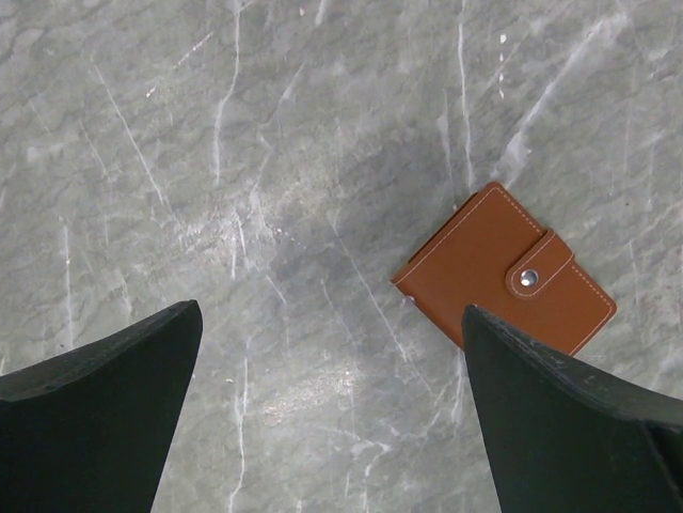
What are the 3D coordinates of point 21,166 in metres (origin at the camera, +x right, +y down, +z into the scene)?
(-0.184, -0.052, 0.267)

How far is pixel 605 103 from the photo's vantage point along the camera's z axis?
255mm

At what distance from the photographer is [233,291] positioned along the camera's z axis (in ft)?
0.898

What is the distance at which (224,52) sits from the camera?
0.256 meters

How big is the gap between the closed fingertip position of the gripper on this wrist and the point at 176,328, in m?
0.047

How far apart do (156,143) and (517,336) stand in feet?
0.747

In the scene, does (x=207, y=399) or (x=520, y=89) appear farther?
(x=207, y=399)

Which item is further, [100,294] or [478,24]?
[100,294]

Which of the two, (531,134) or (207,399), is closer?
(531,134)

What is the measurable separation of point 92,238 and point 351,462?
20.7 cm

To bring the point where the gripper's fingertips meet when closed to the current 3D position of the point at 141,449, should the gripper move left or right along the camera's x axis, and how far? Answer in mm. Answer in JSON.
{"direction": "left", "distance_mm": 44}

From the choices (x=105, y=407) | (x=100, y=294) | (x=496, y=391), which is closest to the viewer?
(x=105, y=407)

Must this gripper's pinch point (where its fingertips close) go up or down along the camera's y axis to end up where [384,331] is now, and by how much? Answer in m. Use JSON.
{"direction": "down", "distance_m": 0.027}

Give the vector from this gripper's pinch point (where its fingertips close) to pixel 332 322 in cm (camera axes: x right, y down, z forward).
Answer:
(-0.2, 2.1, 12.6)

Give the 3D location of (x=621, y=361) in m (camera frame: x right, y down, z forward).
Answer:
(0.170, 0.064, 0.274)

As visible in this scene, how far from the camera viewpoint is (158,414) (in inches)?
4.68

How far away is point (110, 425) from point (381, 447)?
22.0 centimetres

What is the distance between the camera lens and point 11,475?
0.068 m

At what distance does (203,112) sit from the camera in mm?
261

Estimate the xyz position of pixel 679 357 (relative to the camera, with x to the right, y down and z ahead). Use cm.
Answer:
(20.5, 6.1, 27.3)

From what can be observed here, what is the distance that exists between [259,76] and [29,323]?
0.202 meters

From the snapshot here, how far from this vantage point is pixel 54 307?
10.94 inches

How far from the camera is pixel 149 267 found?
27.3cm

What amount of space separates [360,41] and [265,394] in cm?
21.3

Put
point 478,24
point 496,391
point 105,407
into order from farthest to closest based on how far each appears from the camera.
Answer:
1. point 478,24
2. point 496,391
3. point 105,407

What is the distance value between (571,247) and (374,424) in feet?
0.521

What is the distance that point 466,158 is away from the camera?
261 millimetres
